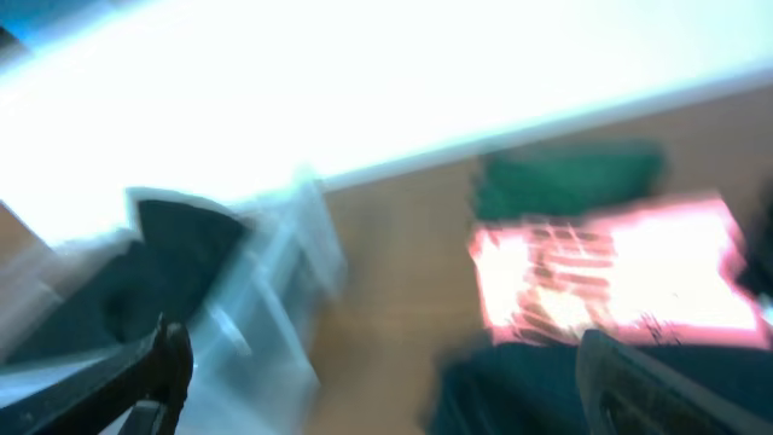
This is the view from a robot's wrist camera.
Distance between end-effector fingertips and the dark garment at (509, 388)?
A. 0.19m B. 0.07m C. 0.11m D. 0.31m
A

